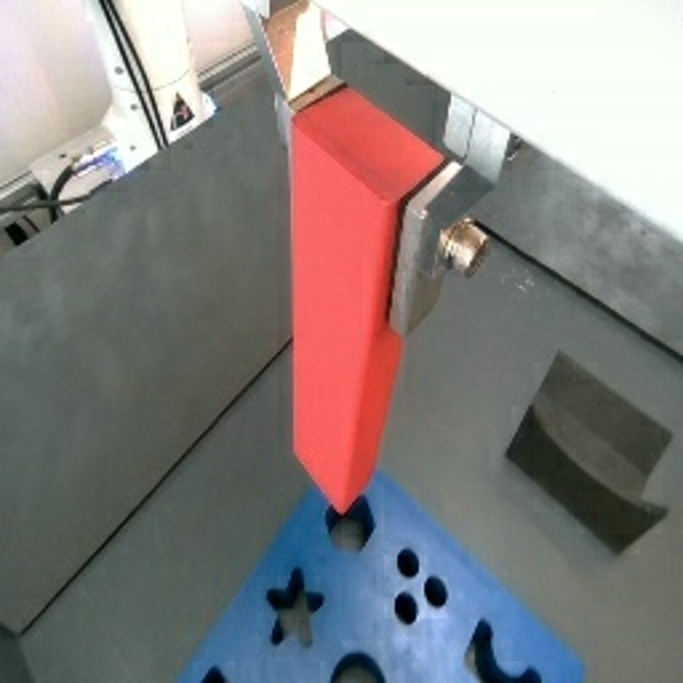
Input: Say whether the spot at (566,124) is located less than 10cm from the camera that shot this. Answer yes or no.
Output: Yes
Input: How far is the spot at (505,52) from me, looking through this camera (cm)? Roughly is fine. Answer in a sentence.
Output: From where the picture was taken, the spot at (505,52) is about 7cm away.
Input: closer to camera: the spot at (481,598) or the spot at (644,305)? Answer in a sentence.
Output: In this photo, of the spot at (481,598) and the spot at (644,305), the one closer to the camera is the spot at (481,598).
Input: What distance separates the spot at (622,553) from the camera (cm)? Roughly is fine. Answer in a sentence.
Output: Relative to the camera, the spot at (622,553) sits at a depth of 39cm.
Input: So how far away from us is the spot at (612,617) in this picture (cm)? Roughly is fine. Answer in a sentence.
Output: The spot at (612,617) appears at a camera distance of 37cm.
